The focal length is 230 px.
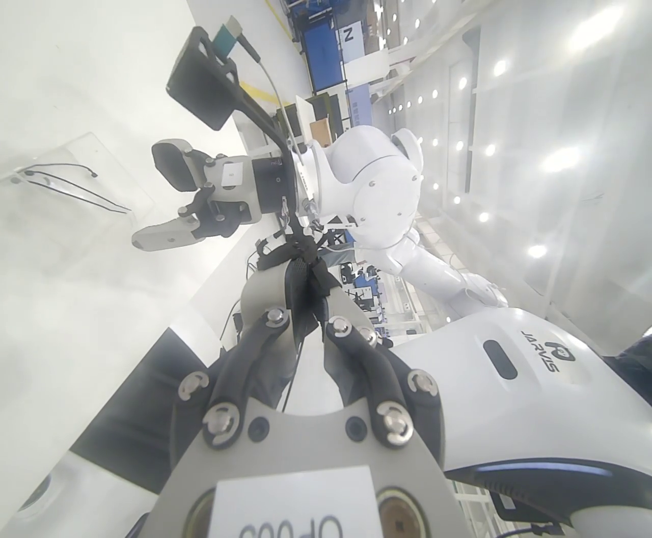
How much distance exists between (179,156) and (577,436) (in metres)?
0.566

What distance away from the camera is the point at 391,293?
5521 mm

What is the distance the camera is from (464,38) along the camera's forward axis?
450.6 cm

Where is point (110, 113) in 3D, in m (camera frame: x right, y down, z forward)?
(-0.276, -0.209, 0.309)

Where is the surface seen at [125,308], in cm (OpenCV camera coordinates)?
(-23.8, 5.2, 28.7)

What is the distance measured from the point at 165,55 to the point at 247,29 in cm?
309.0

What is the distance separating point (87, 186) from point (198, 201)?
0.175 metres

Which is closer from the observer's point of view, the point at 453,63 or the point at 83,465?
the point at 83,465

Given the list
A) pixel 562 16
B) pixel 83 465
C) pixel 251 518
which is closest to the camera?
pixel 251 518

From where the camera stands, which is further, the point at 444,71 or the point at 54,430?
the point at 444,71

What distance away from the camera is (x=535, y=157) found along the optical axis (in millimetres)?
3704

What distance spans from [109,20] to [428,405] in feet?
1.898

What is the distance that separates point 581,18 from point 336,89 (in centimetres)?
384.7

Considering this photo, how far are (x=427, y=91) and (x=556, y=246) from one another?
4712 millimetres

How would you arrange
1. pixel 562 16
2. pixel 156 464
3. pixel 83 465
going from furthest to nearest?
pixel 562 16 → pixel 156 464 → pixel 83 465

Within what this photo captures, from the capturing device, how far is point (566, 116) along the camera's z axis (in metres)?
3.236

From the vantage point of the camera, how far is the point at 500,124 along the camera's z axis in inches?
162.82

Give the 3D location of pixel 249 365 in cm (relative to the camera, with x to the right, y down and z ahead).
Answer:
(-2.2, 3.3, 7.8)

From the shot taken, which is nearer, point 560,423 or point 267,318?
point 267,318

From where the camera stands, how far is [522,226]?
4058 mm

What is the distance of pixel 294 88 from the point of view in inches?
158.63

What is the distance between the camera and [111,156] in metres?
0.301

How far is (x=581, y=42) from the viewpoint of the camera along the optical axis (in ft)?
9.738
